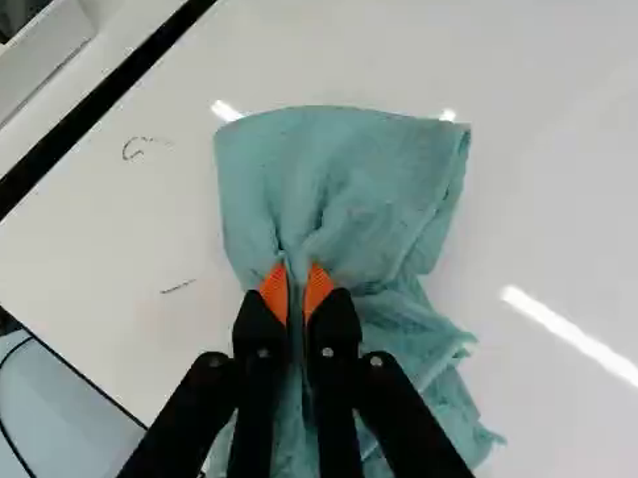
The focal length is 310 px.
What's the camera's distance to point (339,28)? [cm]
About 27.1 cm.
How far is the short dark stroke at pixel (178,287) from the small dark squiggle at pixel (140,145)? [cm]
11.4 cm or so.
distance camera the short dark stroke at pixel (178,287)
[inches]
8.0 in.
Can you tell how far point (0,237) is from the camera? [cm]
The camera is 19.8 cm from point (0,237).
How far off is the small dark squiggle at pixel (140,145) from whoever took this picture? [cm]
The depth is 22.6 cm.
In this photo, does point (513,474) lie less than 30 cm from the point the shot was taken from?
yes
